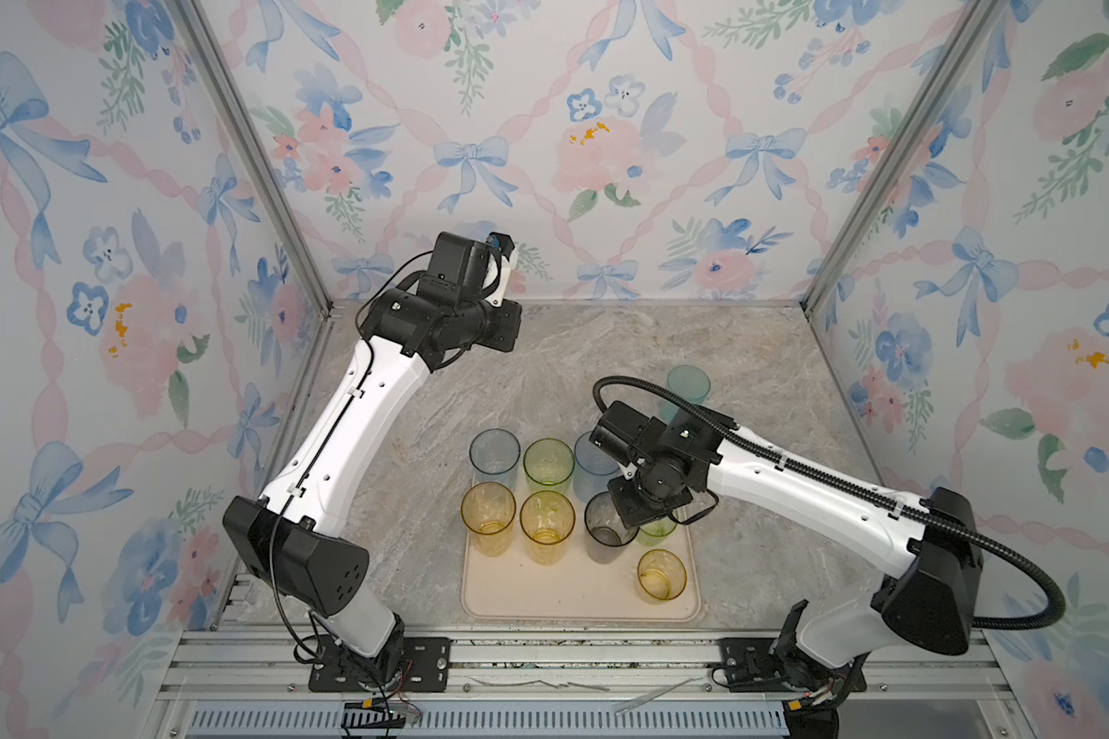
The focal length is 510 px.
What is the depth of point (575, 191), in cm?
106.5
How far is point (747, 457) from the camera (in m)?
0.508
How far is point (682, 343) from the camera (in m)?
1.181
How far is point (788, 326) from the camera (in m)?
1.215
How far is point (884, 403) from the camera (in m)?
1.031
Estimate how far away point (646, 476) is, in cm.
62.2
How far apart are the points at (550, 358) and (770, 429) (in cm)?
48.0
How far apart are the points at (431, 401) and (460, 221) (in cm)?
39.9
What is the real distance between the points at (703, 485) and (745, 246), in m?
0.805
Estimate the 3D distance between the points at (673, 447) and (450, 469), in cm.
54.7
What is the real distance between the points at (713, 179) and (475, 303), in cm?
67.1
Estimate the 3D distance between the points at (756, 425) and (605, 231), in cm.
52.1
